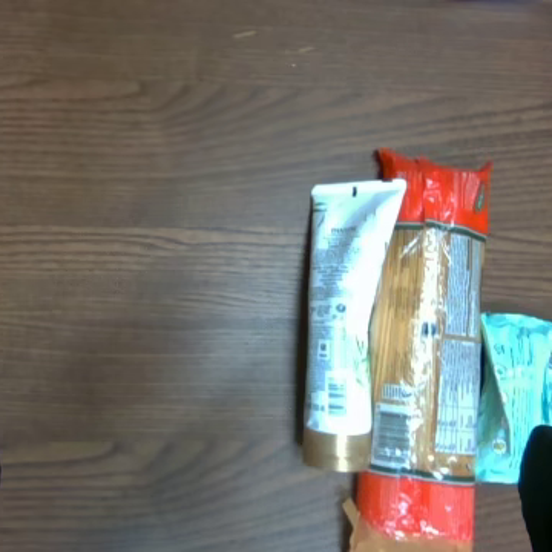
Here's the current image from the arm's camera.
Query: If we only count the gripper's forward direction, how far is the tube @ 356,207 from the fingertips?
Result: 28.8 cm ahead.
Query: teleop check: sideways distance from claw to the tube @ 356,207?
Result: Estimate: 7.8 cm right.
